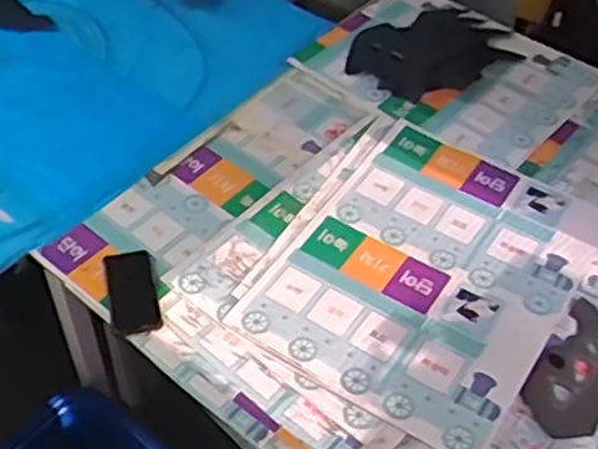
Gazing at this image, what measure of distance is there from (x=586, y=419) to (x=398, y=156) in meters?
0.574

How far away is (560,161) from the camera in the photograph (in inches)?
58.91

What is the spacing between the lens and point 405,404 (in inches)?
41.64

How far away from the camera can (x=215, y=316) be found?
112.9 centimetres

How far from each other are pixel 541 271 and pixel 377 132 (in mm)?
406

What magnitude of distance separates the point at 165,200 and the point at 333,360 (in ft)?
1.340

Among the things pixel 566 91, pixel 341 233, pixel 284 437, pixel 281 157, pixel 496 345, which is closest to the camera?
pixel 284 437

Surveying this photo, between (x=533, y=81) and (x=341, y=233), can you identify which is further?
(x=533, y=81)

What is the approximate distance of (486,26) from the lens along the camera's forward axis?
1824 millimetres

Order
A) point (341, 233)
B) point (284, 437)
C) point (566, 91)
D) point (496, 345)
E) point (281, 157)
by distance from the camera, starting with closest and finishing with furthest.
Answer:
1. point (284, 437)
2. point (496, 345)
3. point (341, 233)
4. point (281, 157)
5. point (566, 91)

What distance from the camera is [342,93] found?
1.568 metres

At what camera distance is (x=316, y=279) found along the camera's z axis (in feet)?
3.932

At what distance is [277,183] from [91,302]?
1.362 ft

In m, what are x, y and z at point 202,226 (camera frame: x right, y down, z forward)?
(-0.161, 0.004, 1.265)

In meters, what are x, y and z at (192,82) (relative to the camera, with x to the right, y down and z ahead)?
(-0.218, -0.287, 1.563)

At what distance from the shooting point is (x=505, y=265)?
1.273 meters

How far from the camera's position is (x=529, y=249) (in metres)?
1.306

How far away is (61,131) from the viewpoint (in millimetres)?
1377

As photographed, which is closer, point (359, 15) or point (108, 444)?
point (108, 444)

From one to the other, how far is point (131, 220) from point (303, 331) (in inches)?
13.65

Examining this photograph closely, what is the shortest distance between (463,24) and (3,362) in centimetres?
148.4

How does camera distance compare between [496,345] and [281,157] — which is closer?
[496,345]

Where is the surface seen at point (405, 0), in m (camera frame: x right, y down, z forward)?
(0.250, -0.529, 1.881)
